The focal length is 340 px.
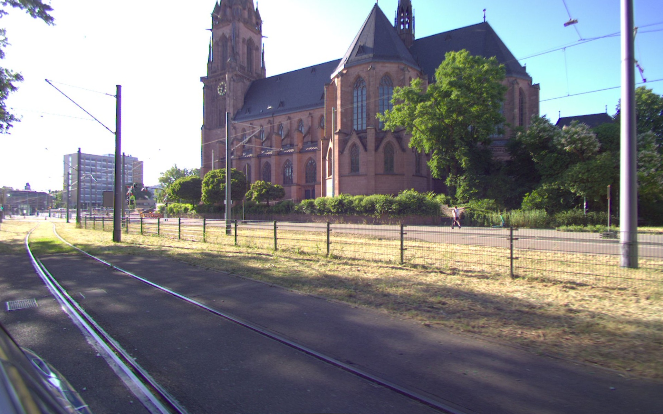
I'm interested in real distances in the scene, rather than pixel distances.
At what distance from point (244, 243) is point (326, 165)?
131 feet

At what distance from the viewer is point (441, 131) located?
35720 millimetres

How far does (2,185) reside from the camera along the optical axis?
28.3m

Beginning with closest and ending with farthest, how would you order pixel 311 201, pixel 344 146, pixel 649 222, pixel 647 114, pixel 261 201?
pixel 649 222 → pixel 311 201 → pixel 344 146 → pixel 261 201 → pixel 647 114

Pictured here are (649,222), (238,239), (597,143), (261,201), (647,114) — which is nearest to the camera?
(238,239)

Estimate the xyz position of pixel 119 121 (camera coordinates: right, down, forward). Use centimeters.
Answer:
(-1019, -403, 1700)

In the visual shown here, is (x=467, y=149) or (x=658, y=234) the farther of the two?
(x=467, y=149)

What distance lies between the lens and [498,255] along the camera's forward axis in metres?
8.05

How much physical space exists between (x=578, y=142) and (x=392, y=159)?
20.1m

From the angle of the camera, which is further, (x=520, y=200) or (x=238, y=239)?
(x=520, y=200)

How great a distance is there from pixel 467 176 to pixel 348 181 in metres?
15.7

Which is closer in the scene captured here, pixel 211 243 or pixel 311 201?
pixel 211 243

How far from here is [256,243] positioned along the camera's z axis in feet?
33.1

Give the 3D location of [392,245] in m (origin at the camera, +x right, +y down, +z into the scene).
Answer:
(1.81, 1.06, 9.50)

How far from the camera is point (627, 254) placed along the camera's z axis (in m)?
8.70

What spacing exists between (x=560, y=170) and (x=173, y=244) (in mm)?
31608

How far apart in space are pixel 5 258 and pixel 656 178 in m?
33.9

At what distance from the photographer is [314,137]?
65407mm

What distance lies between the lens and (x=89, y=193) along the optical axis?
6688 centimetres

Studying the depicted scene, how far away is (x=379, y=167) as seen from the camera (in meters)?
43.8

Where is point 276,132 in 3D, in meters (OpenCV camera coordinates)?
(-9.37, -13.37, 64.53)

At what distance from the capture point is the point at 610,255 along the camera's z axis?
8645 millimetres

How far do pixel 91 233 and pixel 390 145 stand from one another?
35.9 metres
